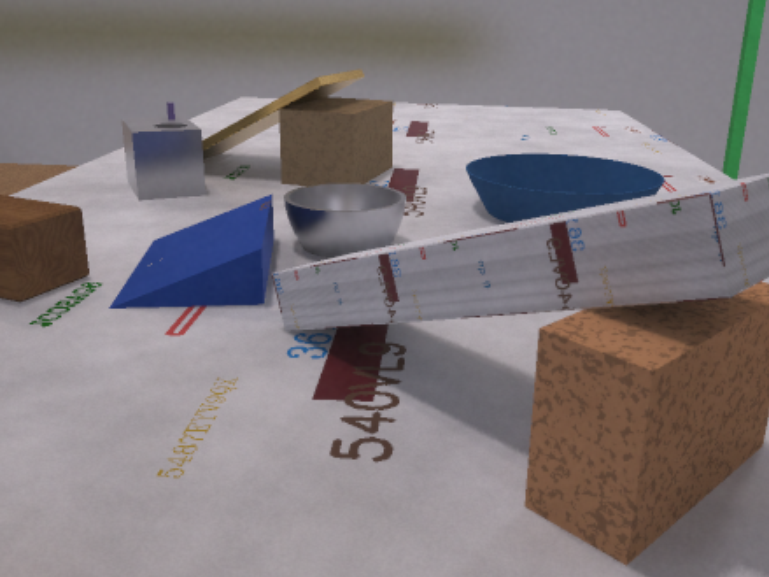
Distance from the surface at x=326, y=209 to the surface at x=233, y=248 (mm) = 108 mm
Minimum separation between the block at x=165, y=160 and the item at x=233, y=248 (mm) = 100 mm
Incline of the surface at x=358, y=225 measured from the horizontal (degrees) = 78 deg
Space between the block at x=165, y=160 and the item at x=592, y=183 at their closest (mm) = 184 mm
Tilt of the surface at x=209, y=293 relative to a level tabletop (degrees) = 90 deg
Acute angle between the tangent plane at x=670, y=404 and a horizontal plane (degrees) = 90 deg
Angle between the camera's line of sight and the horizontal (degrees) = 20 deg
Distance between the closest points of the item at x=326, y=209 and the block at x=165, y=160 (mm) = 122 mm
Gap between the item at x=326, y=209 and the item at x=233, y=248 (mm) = 7 mm
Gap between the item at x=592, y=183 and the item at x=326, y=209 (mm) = 66 mm
